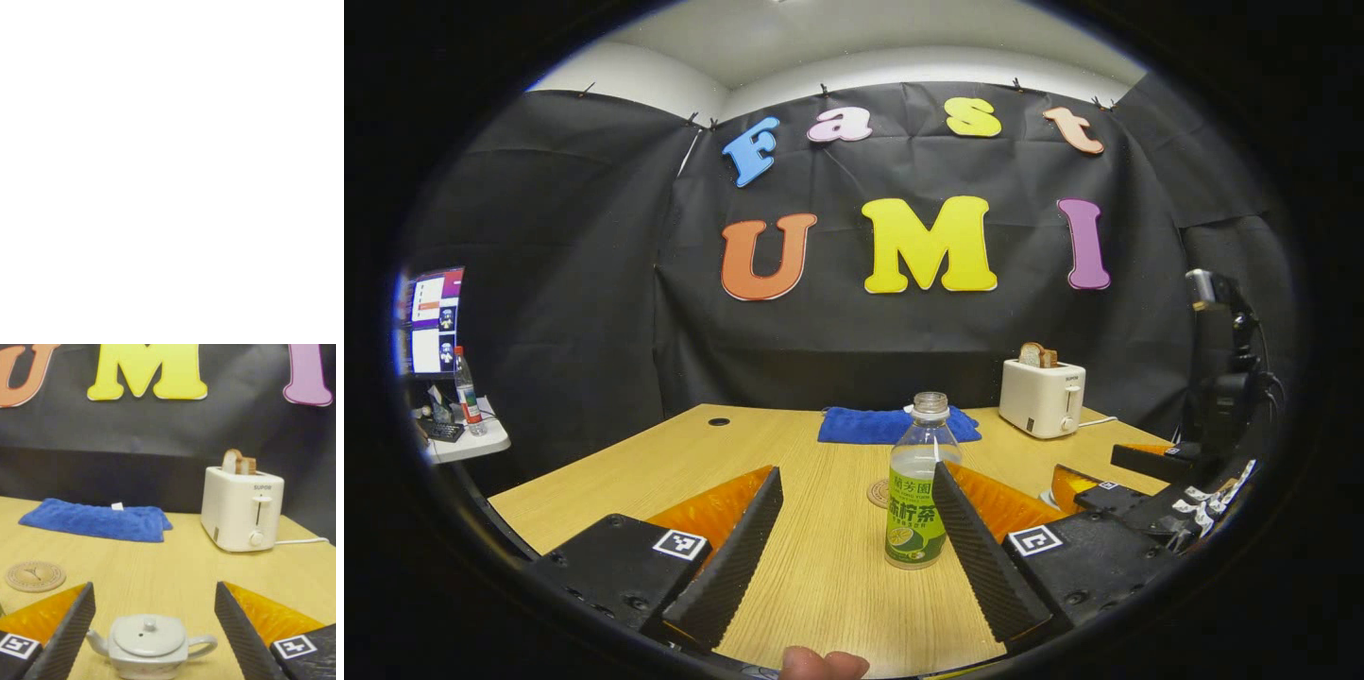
Input: At what distance from the camera does the point at (116, 656) appear (cm)? Roughly is fine.
Output: around 14 cm
Input: How far off is the point at (323, 403) from whoever took this picture (cm)? Roughly is fine.
Output: around 50 cm
Input: I want to know how far the point at (285, 576) is from the camera. (Unit: cm) Roughly is fine.
Output: around 37 cm
Input: Depth to the point at (252, 580), please. (Unit: cm) Roughly is fine.
Output: around 36 cm
